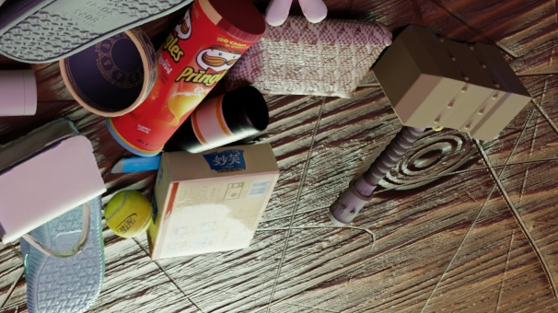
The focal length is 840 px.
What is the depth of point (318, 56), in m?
1.016
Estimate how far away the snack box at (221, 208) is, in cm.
119.0
